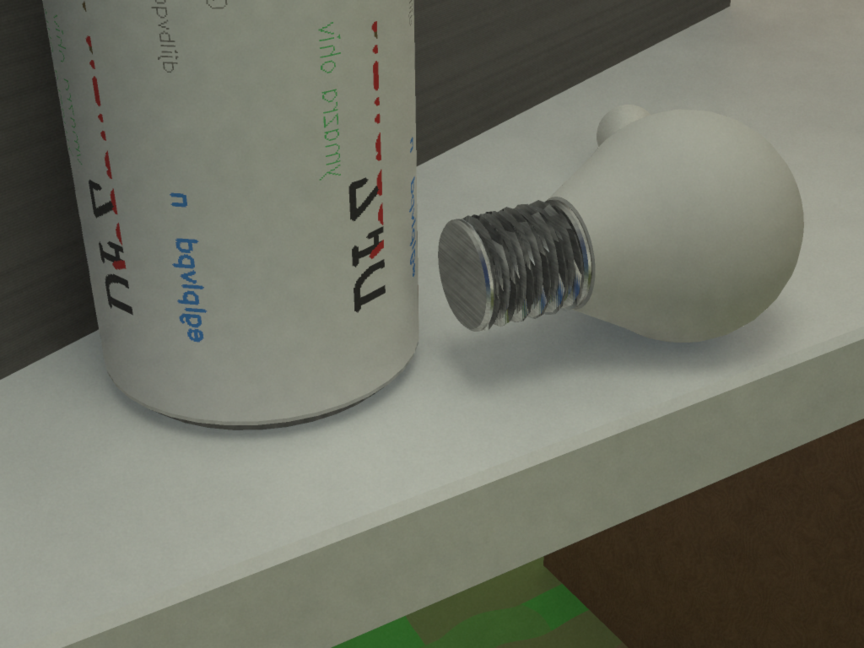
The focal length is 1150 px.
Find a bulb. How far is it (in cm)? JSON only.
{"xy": [639, 235], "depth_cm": 24.7}
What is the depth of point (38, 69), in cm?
25.2
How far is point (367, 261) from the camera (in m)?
0.24
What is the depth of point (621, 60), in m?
0.48
